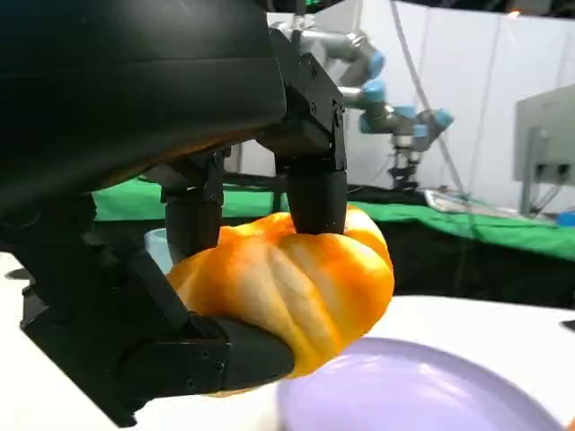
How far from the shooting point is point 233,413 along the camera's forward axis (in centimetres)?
26.1

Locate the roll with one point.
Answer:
(292, 283)

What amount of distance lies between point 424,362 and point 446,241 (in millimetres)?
526

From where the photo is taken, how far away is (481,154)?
6.507 ft

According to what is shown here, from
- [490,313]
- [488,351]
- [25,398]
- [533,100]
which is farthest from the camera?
[533,100]

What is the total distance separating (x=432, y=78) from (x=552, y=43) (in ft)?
2.100

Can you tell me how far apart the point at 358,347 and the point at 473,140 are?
77.89 inches

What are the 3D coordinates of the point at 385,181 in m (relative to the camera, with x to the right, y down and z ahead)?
(0.527, -0.199, 2.002)

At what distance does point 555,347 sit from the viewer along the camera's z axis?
0.419m

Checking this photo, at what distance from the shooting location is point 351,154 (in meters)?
2.025

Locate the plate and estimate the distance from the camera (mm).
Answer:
[422, 395], 294 mm

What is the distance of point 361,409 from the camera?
0.897 ft

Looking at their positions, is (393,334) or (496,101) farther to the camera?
(496,101)

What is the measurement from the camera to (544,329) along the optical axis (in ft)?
1.542

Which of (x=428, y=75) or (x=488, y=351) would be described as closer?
(x=488, y=351)

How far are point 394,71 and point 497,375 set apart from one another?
6.351 feet

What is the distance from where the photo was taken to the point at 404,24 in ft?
6.270

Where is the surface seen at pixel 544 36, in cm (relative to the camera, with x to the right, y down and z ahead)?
(134.8, -97.3, 187.5)

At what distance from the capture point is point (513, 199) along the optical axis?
199.5 centimetres
